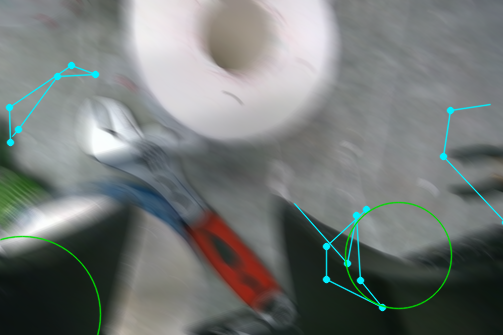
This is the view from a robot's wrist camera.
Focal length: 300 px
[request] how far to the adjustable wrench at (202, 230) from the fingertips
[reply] 11.9 centimeters.
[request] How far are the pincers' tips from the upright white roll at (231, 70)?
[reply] 7.2 centimeters.
